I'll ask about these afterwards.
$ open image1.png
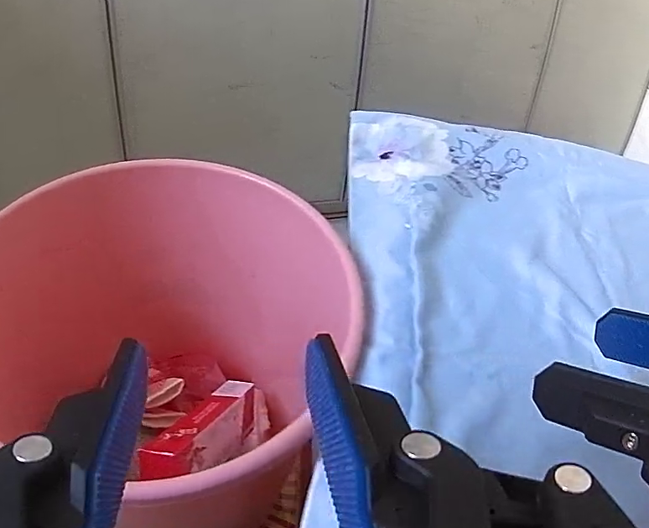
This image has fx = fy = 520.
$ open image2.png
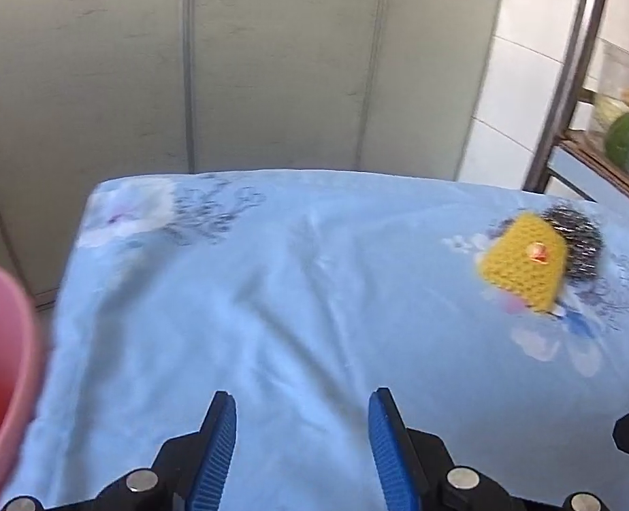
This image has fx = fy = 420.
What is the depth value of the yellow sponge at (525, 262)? 27.5 cm.
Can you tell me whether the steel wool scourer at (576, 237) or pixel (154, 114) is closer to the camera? The steel wool scourer at (576, 237).
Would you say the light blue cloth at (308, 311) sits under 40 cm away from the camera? Yep.
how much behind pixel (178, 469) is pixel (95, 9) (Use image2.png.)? 44.3 cm.
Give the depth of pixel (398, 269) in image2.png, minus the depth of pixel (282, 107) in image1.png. -53.8 cm.
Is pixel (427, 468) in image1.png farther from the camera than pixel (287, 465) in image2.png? Nope.
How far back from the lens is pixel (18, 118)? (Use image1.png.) 68.7 cm.
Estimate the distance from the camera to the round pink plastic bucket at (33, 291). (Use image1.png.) 29.4 cm.
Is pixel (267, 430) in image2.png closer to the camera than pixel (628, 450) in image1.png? Nope.
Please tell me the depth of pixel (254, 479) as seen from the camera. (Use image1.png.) 19.4 cm.
